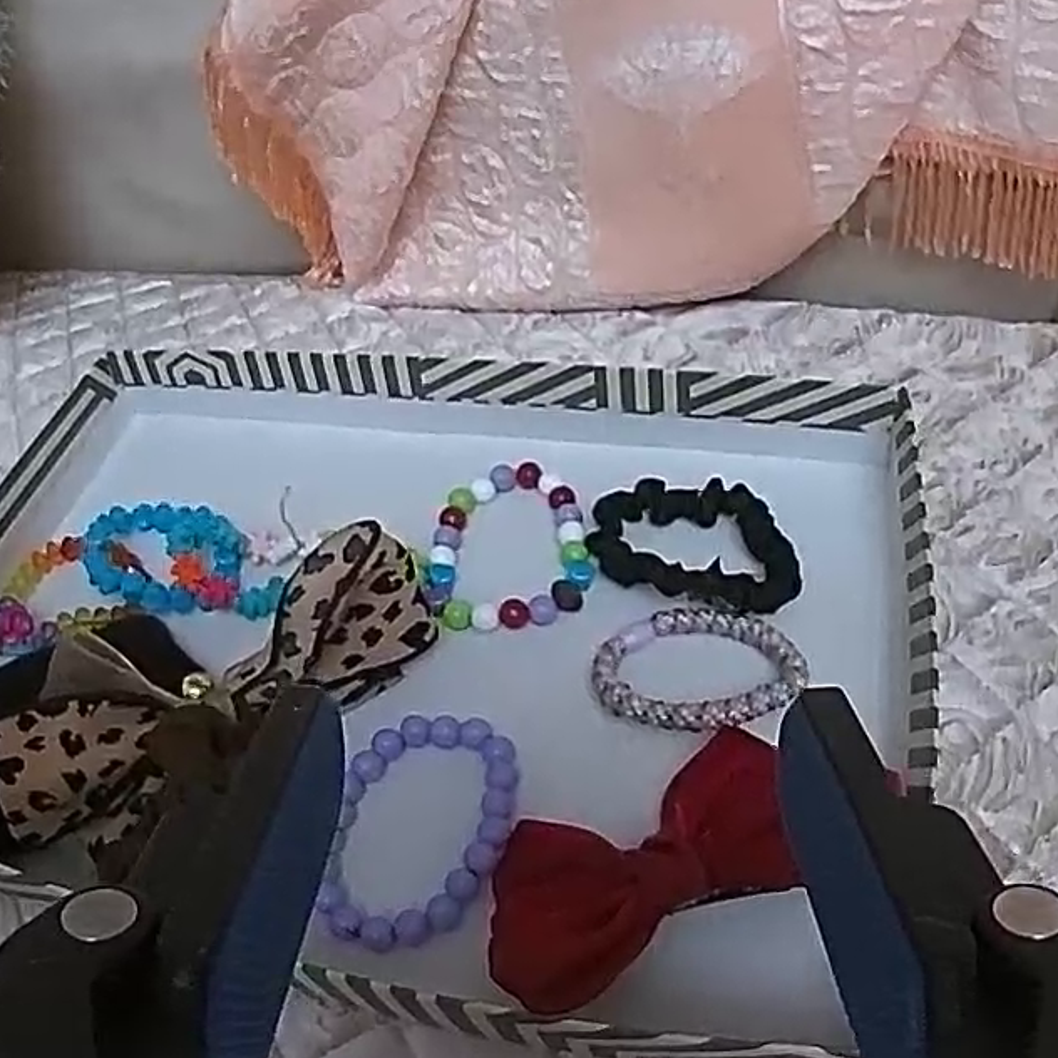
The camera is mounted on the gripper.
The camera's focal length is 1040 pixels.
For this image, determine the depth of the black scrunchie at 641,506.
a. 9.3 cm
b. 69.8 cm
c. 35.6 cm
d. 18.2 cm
c. 35.6 cm
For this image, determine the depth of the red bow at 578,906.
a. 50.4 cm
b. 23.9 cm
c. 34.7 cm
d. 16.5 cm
b. 23.9 cm
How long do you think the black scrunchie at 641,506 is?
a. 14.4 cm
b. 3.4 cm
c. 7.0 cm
c. 7.0 cm
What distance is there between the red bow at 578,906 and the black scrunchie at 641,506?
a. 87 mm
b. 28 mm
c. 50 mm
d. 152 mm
d. 152 mm
